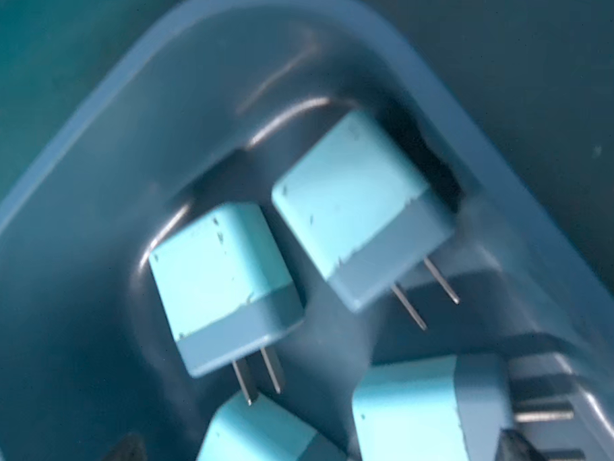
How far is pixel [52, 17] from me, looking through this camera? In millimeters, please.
204mm
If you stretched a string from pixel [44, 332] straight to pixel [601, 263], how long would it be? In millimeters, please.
182mm
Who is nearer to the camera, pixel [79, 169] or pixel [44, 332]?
pixel [79, 169]
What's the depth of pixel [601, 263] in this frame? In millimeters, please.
133mm
